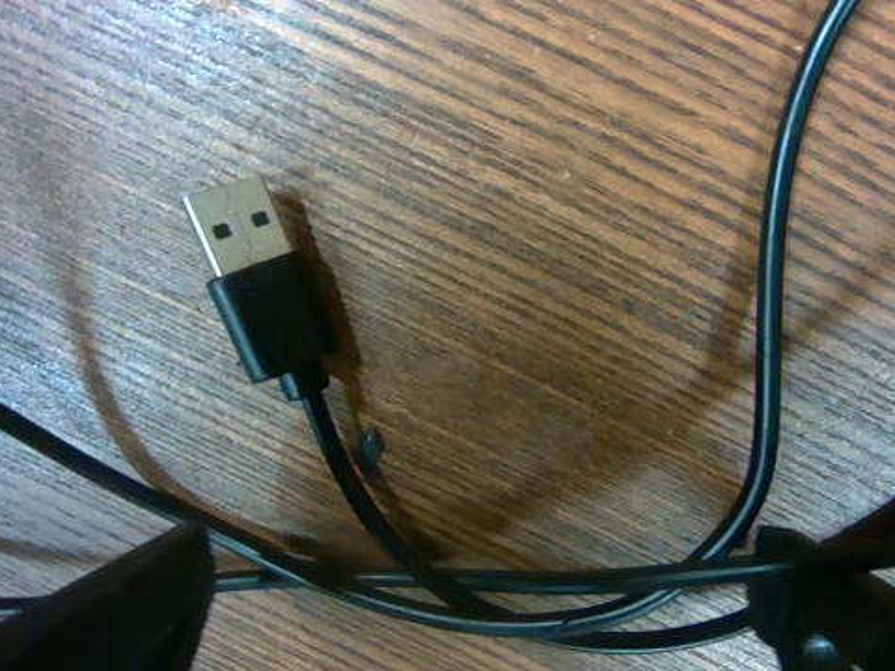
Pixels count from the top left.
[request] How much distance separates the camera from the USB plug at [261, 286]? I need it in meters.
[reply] 0.091 meters
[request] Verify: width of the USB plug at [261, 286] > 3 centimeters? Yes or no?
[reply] no
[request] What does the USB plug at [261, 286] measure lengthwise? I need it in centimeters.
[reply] 3.4 centimeters
